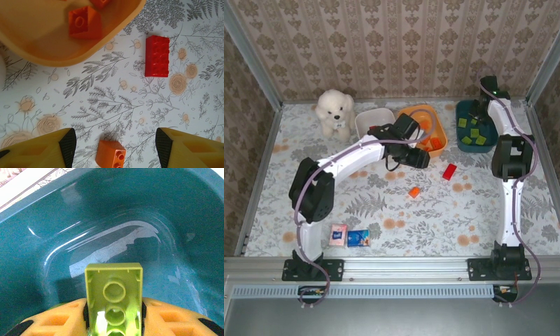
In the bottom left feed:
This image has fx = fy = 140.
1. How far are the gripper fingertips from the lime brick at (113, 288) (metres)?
0.017
